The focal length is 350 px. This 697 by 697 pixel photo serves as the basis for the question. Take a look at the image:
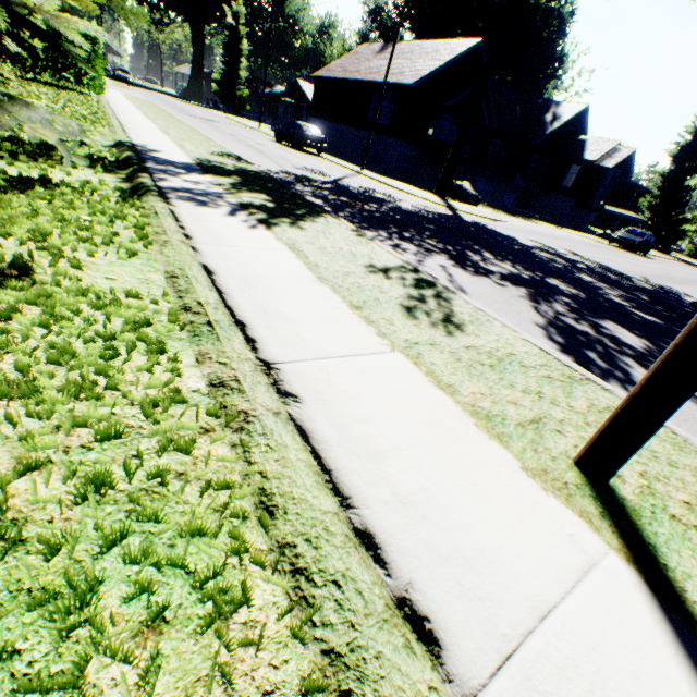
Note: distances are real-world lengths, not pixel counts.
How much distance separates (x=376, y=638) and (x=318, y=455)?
2.52ft

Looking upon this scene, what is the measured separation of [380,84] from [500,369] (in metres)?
31.8

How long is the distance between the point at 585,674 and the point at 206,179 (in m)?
8.02

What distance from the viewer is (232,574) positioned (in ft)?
4.23

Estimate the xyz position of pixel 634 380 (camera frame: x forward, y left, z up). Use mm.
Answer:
(4078, -3345, -376)

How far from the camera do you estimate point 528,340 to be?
3.95m

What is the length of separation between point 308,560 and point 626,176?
47.7m

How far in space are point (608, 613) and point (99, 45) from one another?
2437 centimetres

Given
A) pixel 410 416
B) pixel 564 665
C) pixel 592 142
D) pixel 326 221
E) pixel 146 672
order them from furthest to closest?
1. pixel 592 142
2. pixel 326 221
3. pixel 410 416
4. pixel 564 665
5. pixel 146 672

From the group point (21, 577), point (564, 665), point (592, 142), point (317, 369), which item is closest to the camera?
point (21, 577)

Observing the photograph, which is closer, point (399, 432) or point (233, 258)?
point (399, 432)

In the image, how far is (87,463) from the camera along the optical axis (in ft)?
4.91

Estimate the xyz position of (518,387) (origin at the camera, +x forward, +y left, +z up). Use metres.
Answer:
(2.92, -1.43, -0.32)

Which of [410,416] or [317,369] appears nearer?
[410,416]

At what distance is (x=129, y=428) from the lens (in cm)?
170

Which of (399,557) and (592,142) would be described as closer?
(399,557)

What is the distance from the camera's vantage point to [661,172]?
43.4 metres

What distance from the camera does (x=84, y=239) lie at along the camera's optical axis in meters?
3.25

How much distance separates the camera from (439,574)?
4.58 feet

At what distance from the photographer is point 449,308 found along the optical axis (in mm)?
4133

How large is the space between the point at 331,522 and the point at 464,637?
0.61 m

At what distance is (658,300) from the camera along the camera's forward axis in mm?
9711

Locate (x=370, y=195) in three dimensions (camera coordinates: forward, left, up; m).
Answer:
(12.69, -0.81, 5.57)
